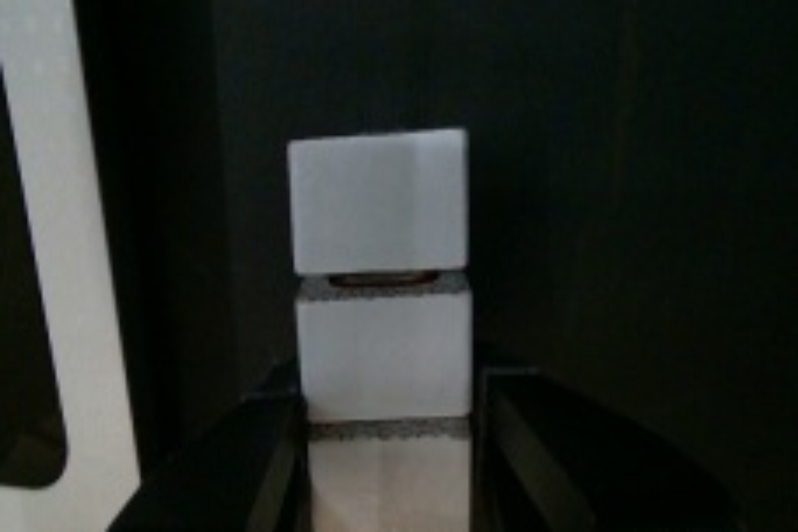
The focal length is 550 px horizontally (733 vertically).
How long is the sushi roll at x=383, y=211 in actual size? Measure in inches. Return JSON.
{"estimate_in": 1.4}

